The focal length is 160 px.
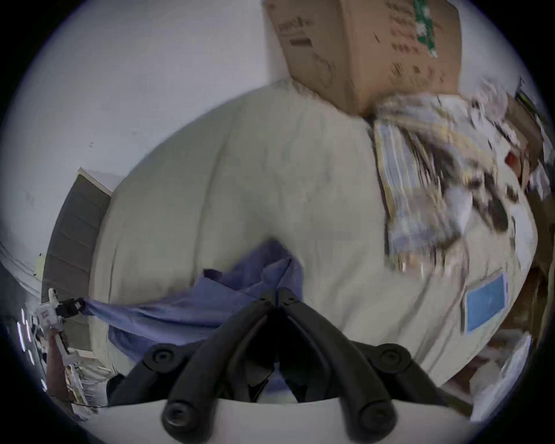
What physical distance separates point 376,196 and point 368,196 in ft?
0.045

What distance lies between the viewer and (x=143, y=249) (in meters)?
0.356

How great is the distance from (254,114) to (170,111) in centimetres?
56.4

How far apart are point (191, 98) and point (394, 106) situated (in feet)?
2.948

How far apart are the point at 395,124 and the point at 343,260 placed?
29.2 centimetres

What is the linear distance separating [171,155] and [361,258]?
2.463 ft

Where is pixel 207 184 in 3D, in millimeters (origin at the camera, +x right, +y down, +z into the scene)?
(-173, -93, 376)

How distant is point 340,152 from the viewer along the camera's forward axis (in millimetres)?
301

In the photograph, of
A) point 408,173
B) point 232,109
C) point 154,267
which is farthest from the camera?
point 232,109

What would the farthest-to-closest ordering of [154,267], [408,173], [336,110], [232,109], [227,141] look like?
[232,109], [227,141], [336,110], [154,267], [408,173]

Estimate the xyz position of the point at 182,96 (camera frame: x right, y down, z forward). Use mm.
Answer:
(-497, -657, 596)

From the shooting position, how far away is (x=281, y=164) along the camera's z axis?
0.329 m

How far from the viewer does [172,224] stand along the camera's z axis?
0.353 metres

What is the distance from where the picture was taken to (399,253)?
0.592 ft

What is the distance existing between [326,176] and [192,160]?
1.399ft

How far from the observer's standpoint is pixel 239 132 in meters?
0.456

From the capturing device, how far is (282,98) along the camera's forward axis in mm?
508

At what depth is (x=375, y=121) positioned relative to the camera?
0.285 meters

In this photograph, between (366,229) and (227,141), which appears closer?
(366,229)

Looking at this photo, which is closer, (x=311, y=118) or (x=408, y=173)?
(x=408, y=173)

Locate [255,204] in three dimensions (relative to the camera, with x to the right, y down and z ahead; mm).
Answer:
(-40, -33, 300)

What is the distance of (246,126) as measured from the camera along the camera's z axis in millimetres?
462

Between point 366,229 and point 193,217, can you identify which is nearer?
point 366,229
